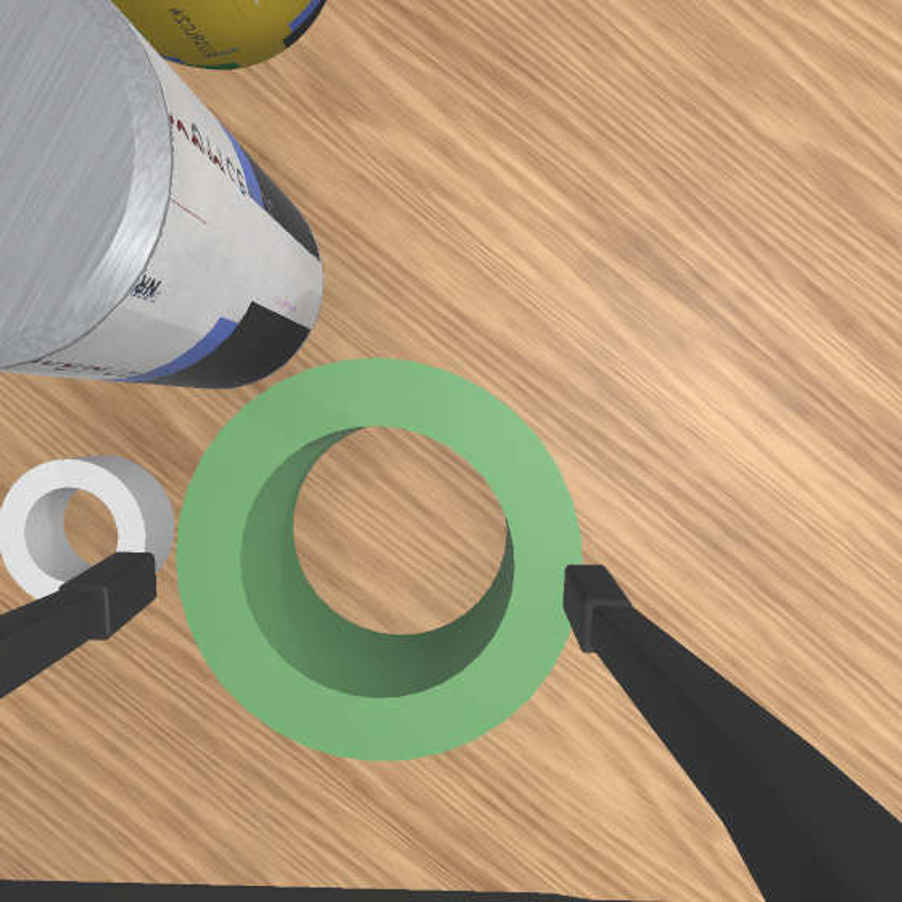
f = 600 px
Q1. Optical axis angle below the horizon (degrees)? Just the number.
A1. 85

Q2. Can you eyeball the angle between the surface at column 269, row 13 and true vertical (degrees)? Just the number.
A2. 7

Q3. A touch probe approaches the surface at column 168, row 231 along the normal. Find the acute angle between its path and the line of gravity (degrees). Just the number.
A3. 88

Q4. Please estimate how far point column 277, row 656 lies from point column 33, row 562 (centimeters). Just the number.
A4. 9.8

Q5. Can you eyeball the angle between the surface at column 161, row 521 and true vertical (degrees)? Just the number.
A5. 0

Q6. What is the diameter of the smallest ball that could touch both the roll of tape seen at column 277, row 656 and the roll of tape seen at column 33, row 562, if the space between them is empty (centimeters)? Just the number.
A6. 2.5

